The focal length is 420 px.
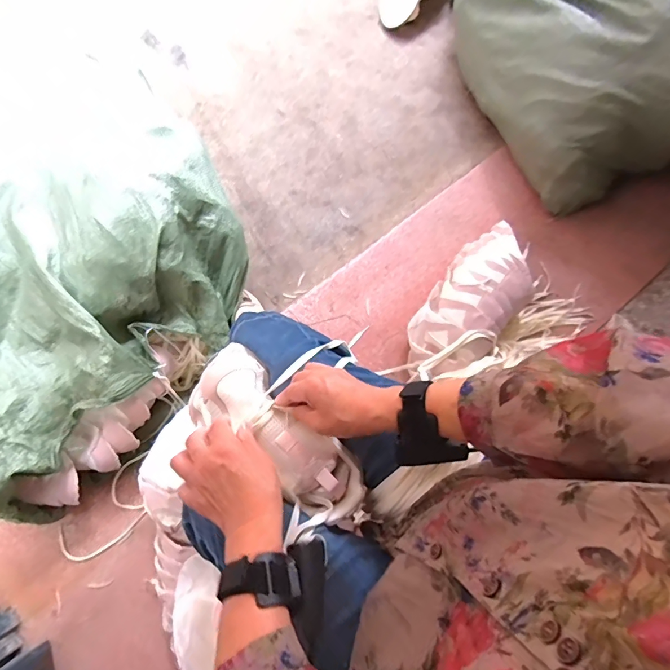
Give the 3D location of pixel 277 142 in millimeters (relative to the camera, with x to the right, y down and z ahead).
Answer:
(-153, -511, 1121)

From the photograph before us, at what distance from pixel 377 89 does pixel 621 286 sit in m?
0.860

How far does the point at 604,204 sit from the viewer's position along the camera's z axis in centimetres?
109.5

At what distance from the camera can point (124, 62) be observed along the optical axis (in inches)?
48.04

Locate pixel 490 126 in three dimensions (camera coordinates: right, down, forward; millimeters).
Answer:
(425, -568, 1157)

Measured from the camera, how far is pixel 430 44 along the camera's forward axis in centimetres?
128.7

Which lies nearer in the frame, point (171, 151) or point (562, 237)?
point (171, 151)

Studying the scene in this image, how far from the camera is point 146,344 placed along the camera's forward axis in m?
0.755

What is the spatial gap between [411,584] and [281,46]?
1.423 m

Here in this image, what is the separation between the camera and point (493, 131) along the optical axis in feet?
3.780

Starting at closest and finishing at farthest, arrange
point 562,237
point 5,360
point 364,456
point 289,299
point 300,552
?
point 300,552
point 364,456
point 5,360
point 289,299
point 562,237

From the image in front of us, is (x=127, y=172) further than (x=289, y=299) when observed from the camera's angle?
No

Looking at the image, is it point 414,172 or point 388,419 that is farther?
point 414,172

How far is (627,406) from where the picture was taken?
260mm

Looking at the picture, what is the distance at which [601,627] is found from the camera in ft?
0.611

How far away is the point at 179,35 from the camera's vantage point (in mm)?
1271

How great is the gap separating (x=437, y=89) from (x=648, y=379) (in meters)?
1.174

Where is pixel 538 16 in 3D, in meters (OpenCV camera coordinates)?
(0.454, -0.711, 0.951)

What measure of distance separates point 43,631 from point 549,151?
1.419 m

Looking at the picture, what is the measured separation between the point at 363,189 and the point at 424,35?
656mm

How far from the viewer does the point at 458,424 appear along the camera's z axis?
1.158ft

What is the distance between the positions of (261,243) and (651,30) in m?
0.907

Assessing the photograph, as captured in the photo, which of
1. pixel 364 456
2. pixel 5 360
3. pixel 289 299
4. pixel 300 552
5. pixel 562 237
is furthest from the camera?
pixel 562 237
